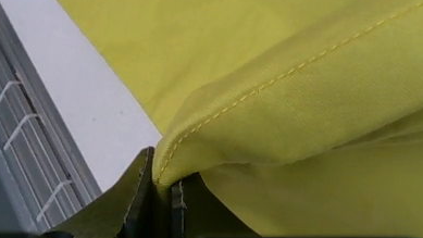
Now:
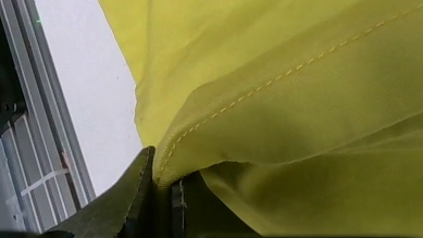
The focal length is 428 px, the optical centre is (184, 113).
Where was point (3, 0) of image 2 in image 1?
out of view
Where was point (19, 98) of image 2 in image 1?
out of view
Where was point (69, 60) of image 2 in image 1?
out of view
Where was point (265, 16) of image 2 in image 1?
out of view
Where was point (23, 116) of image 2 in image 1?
out of view
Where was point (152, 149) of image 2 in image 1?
on the gripper
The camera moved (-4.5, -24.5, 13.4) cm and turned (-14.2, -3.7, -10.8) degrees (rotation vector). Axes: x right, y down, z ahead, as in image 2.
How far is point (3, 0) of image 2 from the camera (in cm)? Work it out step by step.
In image 1: out of view, so can't triangulate
Depth ≈ 38.5 cm
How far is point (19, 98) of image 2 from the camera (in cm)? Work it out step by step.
In image 1: out of view, so can't triangulate
Depth ≈ 37.2 cm
